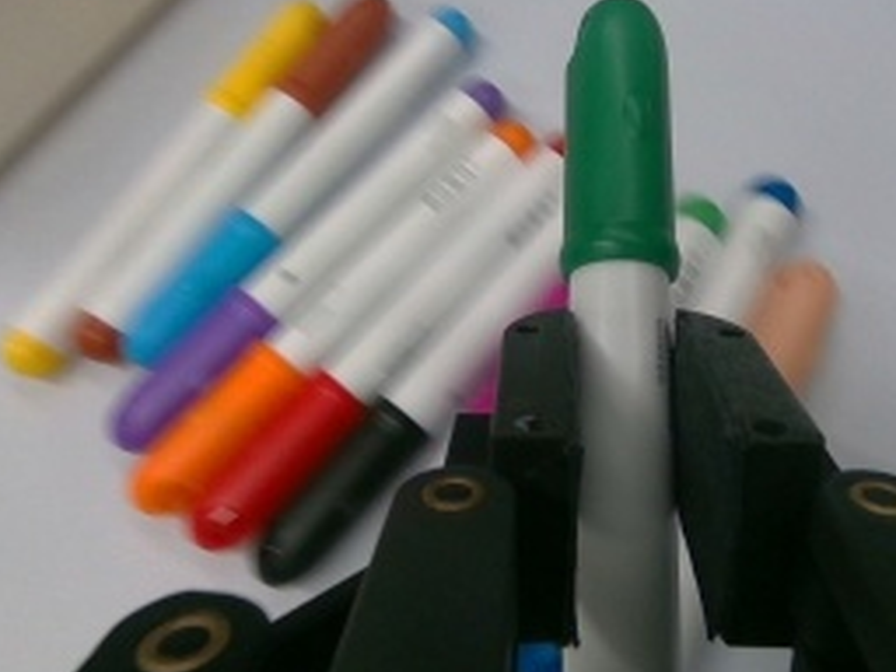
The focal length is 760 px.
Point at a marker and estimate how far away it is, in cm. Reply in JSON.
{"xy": [36, 337], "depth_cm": 19.8}
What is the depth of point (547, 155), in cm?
20.8
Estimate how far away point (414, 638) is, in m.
0.05
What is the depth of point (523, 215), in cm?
20.1
